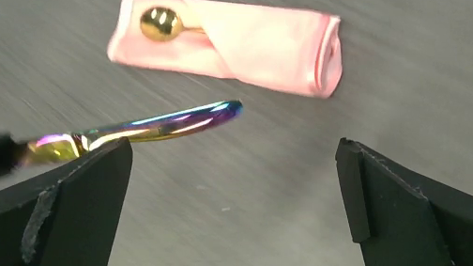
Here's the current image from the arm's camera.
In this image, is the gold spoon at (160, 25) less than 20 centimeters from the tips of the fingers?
No

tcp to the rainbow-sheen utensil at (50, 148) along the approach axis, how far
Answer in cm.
4.7 centimeters

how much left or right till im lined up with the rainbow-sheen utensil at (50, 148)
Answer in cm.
Left 12.1 centimeters

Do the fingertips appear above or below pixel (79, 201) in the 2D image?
Above

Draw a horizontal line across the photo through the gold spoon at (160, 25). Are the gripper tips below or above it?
Below

